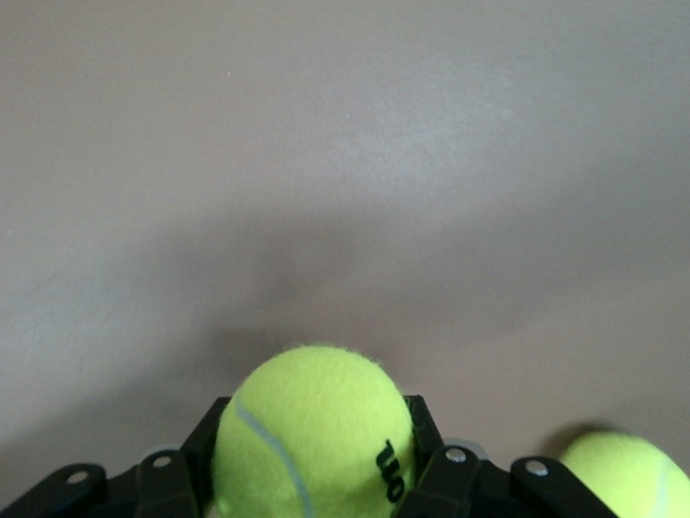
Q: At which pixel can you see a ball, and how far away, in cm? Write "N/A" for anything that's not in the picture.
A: (315, 438), 11.5 centimetres
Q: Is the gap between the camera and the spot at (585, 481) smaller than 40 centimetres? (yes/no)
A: Yes.
